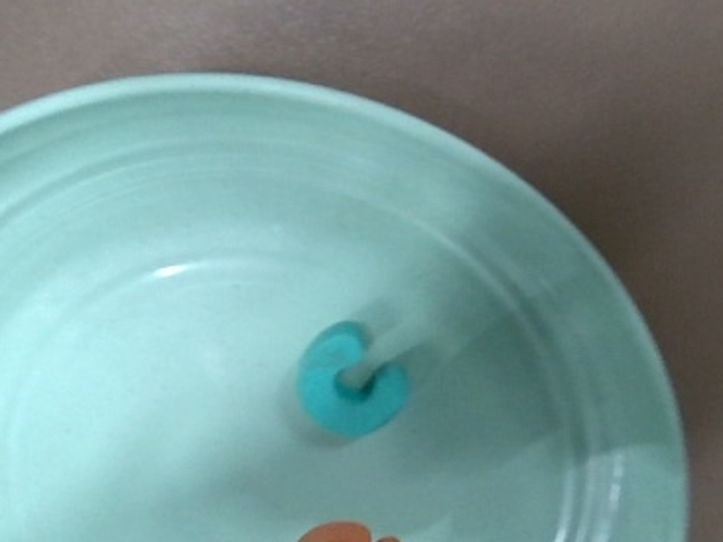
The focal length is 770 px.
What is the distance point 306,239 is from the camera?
0.166 metres

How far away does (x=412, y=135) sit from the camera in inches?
5.56

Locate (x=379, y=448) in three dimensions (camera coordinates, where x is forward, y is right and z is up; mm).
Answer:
(178, 4, -42)

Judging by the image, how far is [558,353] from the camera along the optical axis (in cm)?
16.6

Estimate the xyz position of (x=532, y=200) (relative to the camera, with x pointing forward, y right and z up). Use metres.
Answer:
(0.143, 0.032, 0.013)

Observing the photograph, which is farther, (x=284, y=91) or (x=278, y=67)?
(x=278, y=67)

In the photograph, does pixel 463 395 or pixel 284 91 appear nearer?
pixel 284 91

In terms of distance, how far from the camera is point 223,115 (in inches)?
5.76

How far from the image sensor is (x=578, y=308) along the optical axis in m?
0.156

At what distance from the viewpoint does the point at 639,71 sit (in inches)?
6.49

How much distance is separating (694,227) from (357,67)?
8.4 cm

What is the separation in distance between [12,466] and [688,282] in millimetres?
164

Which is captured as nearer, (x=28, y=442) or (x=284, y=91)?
(x=284, y=91)

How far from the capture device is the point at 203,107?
0.474 feet

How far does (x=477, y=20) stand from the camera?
0.532 ft

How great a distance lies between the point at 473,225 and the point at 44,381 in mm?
103

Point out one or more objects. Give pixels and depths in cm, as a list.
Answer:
- green plate (50, 416): 17.7 cm

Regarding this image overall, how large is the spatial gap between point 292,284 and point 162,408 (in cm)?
4.3
